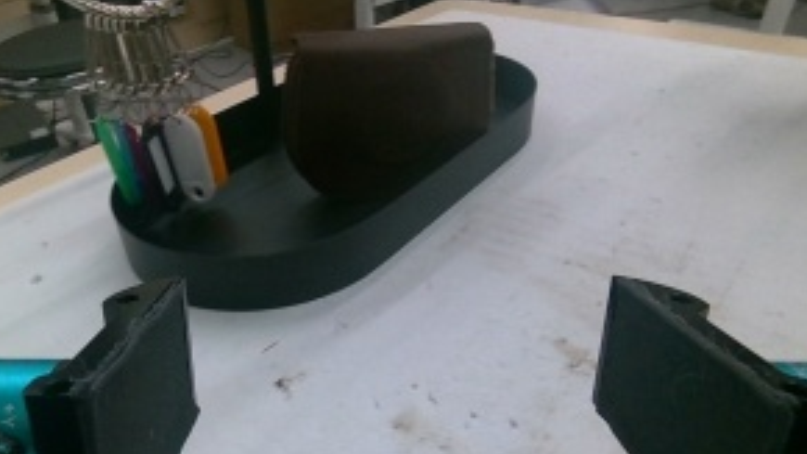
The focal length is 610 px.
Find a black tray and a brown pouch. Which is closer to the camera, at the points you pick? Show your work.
Black tray: at (288, 260), depth ≈ 26.0 cm
Brown pouch: at (388, 87), depth ≈ 29.4 cm
Depths: 26.0 < 29.4
Answer: black tray
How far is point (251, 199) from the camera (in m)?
0.351
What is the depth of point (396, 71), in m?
0.291
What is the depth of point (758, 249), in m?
0.283
